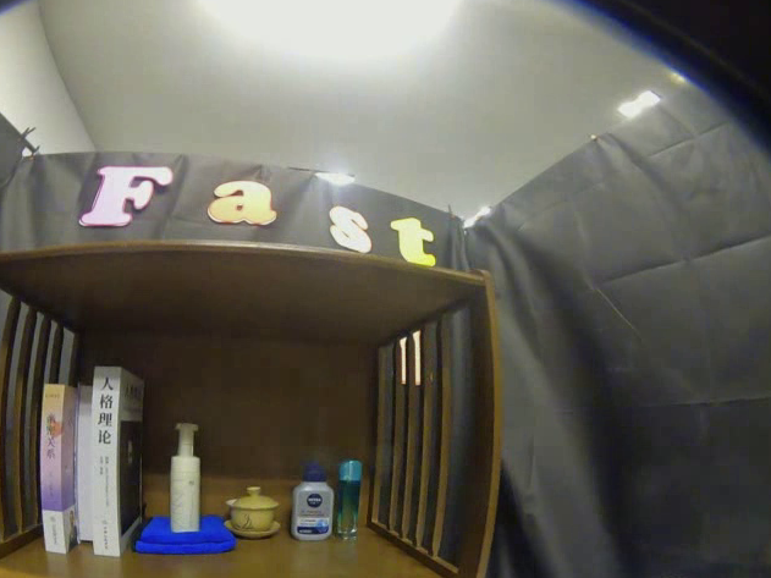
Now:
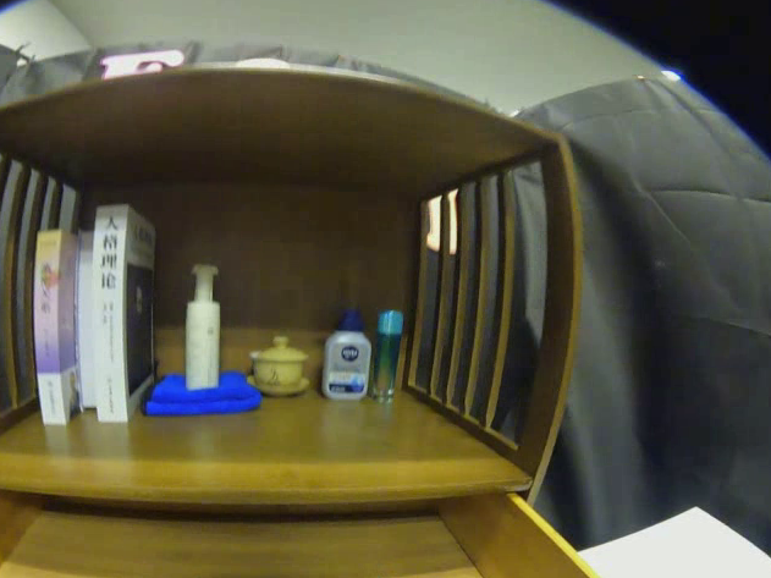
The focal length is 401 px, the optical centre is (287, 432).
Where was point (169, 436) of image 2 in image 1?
[155, 571]
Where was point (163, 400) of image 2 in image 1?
[150, 540]
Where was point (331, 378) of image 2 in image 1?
[299, 522]
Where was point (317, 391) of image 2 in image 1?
[287, 533]
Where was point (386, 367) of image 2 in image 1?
[348, 509]
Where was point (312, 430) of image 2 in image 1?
[282, 567]
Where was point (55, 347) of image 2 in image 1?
[58, 489]
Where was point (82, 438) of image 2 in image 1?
[79, 566]
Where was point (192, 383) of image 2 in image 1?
[176, 526]
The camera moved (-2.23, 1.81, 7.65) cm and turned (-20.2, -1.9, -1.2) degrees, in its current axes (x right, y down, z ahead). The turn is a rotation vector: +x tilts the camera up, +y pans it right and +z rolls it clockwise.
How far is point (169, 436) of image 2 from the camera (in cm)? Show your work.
In image 1: (155, 571)
Lens distortion: too large to triangulate
Depth ≈ 37.9 cm
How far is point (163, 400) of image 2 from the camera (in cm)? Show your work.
In image 1: (150, 540)
Lens distortion: too large to triangulate
Depth ≈ 43.7 cm
